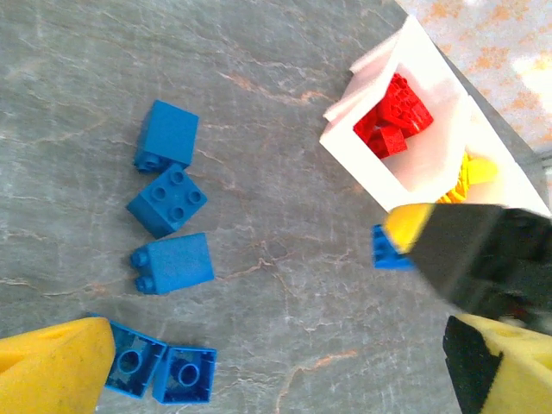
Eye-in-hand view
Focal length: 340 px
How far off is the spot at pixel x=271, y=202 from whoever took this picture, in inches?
11.9
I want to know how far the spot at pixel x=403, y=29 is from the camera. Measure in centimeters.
34.8
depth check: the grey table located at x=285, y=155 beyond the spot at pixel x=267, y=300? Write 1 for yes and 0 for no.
1
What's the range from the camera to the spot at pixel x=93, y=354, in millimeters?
86
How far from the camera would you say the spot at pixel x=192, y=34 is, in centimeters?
29.0
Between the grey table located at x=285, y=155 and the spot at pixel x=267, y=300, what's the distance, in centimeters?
13.4
